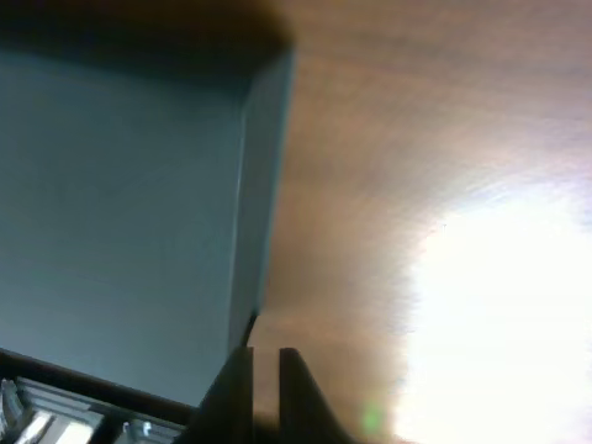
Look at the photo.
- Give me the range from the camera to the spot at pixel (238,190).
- 153 mm
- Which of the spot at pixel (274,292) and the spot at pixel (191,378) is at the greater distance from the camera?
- the spot at pixel (274,292)
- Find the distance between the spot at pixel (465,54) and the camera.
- 190 mm
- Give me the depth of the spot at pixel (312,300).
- 283 mm
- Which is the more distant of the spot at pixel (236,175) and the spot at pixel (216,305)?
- the spot at pixel (216,305)
